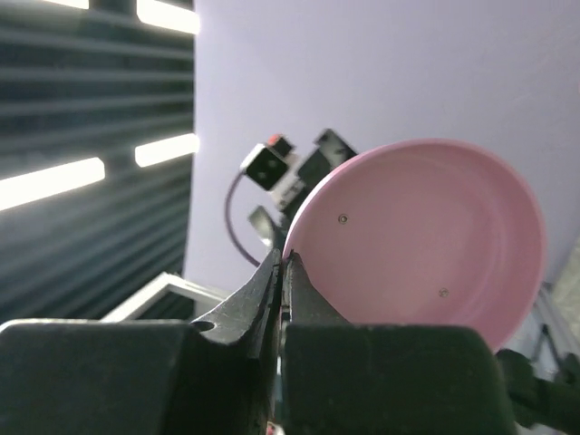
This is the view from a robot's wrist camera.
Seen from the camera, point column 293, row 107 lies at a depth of 31.3 inches.
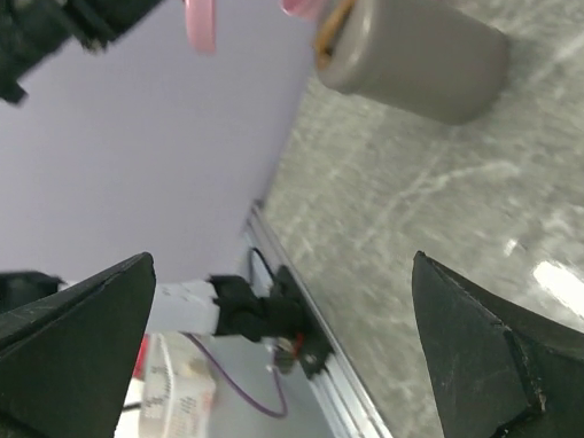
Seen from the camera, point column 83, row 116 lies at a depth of 29.0 inches.
